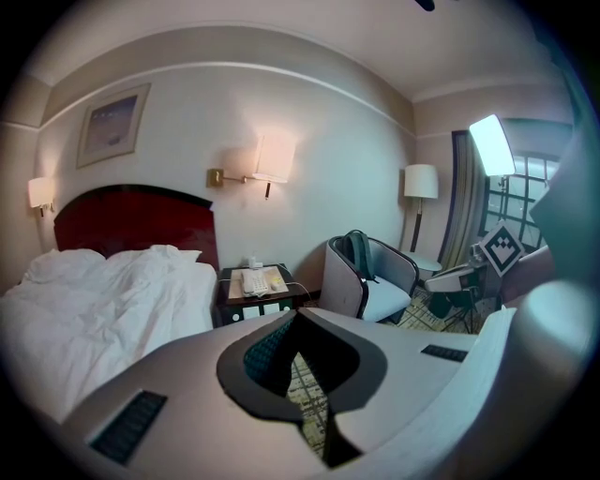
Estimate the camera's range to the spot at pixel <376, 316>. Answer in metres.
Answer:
The camera is 0.855m from the spot at pixel <376, 316>.
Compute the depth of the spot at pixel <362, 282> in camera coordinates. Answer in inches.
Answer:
I'd say 31.0in.
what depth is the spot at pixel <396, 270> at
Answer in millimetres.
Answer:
1148mm.
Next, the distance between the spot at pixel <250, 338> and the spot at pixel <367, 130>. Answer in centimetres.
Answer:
~183.9cm
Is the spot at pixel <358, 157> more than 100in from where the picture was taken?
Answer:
No
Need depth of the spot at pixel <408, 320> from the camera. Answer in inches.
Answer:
44.4in, roughly.
